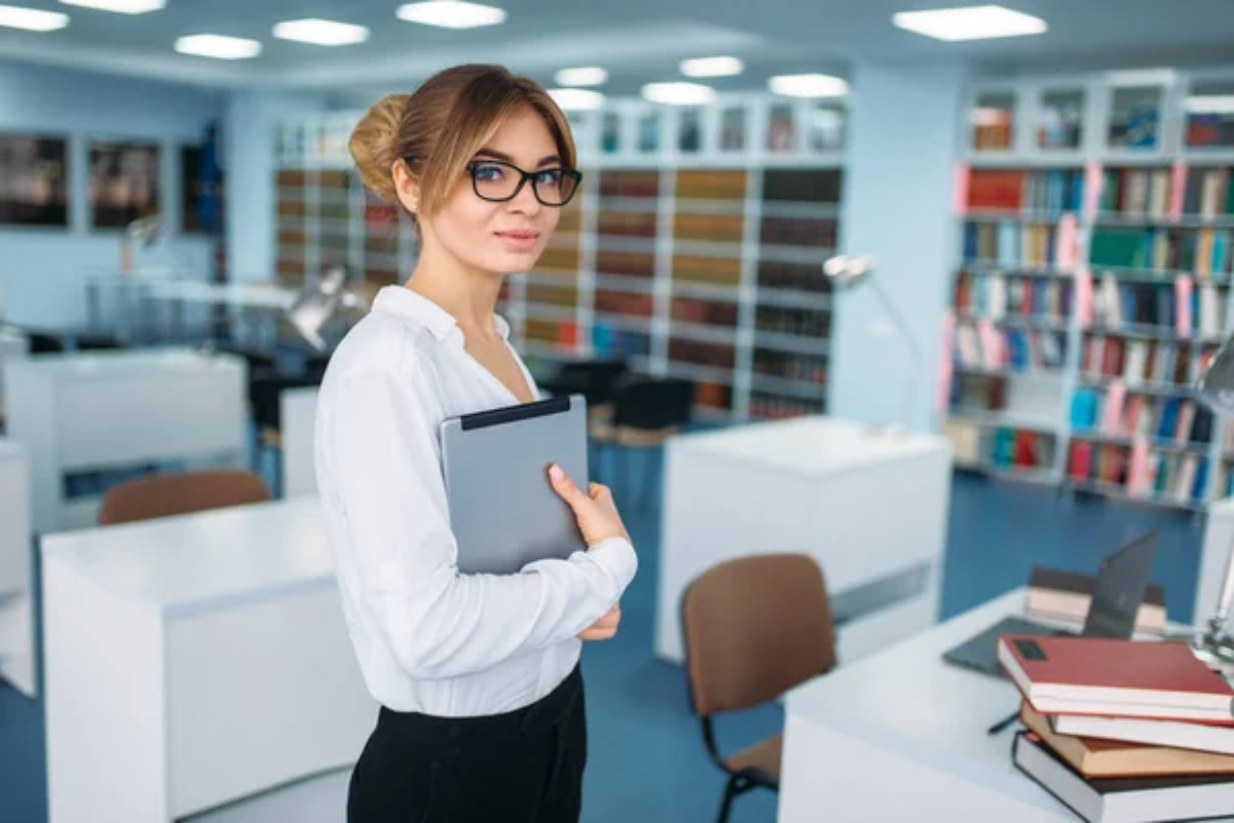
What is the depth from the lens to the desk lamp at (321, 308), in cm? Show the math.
Edge pixels: (346, 268), (289, 325)
True size across the line of sight: about 25.9 cm
Size in pixels = sqrt((346 - 289)^2 + (325 - 268)^2) = 81 px
Focal length: about 1100 px
Depth = focal length * true size / size in pixels = 1100 * 25.9 / 81 = 351.7 cm
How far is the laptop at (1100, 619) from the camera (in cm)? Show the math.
Edge pixels: (944, 660), (1157, 532)
True size across the line of sight: about 44.1 cm
Size in pixels = sqrt((1157 - 944)^2 + (660 - 532)^2) = 249 px
Depth = focal length * true size / size in pixels = 1100 * 44.1 / 249 = 194.8 cm
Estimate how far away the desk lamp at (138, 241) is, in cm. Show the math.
Edge pixels: (161, 218), (119, 270)
True size across the line of sight: about 39.5 cm
Size in pixels = sqrt((161 - 119)^2 + (270 - 218)^2) = 67 px
Depth = focal length * true size / size in pixels = 1100 * 39.5 / 67 = 648.5 cm
